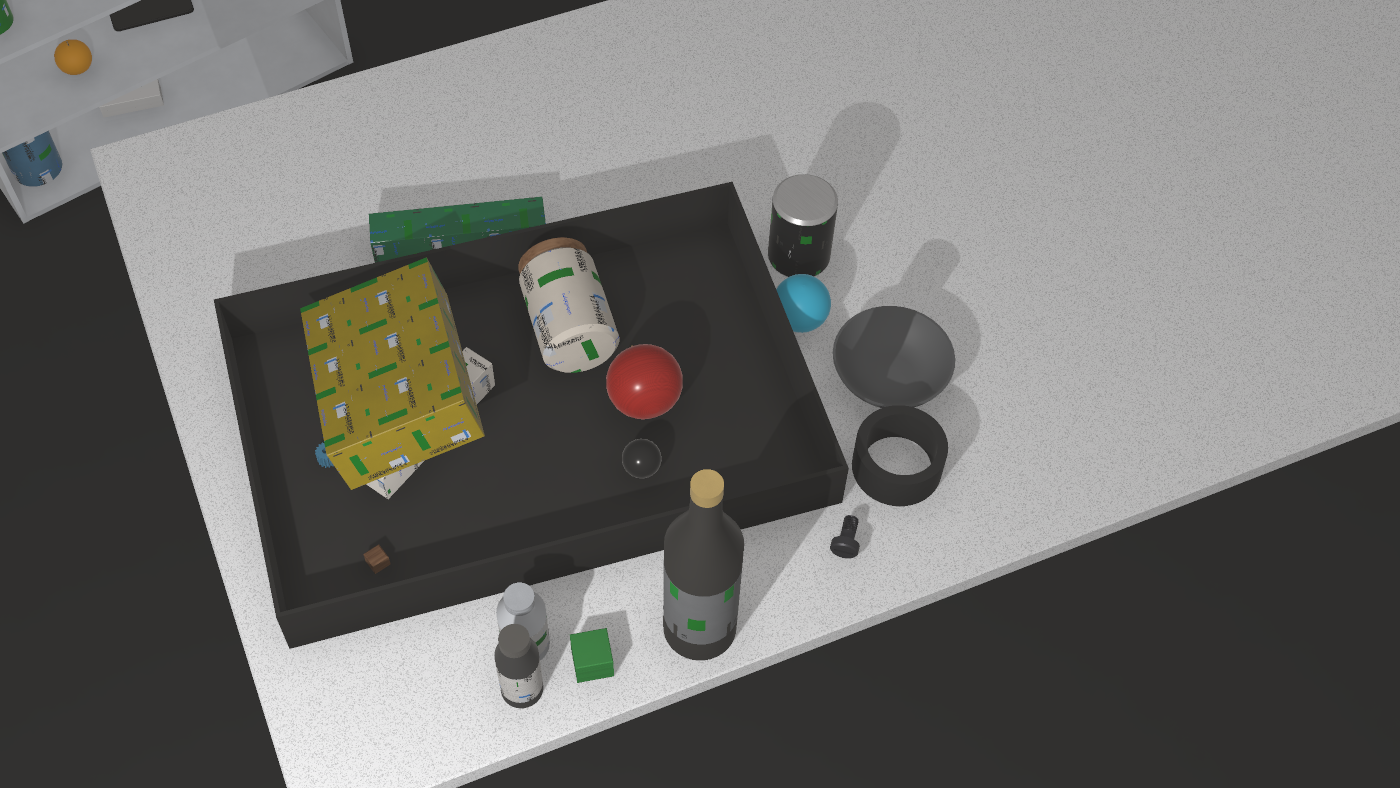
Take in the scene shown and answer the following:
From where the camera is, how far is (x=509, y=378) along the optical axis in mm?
1965

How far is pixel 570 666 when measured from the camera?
1784 millimetres

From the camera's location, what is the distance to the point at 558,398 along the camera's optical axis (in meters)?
1.952

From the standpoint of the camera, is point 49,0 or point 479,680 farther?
point 49,0

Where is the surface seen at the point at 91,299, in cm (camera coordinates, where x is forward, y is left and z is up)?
(304.2, 105.8, 16.4)

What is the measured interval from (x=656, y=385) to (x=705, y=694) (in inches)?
36.46

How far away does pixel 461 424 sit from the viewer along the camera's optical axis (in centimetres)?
179.1

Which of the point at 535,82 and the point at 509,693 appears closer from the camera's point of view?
the point at 509,693

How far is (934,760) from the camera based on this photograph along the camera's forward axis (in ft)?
8.618

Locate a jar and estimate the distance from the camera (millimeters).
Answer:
(567, 305), 1914 millimeters

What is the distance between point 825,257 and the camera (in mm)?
2031

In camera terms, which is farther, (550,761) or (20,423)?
(20,423)

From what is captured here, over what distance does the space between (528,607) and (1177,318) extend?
848 millimetres

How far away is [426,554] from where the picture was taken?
1.845 m

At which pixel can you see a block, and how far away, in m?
[376,559], 1.819 m

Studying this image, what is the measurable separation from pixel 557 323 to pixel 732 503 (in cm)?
28.4

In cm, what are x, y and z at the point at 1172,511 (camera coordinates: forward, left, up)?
(286.4, -77.3, -19.2)

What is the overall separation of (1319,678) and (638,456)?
1380 mm

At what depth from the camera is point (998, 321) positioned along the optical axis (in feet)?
6.643
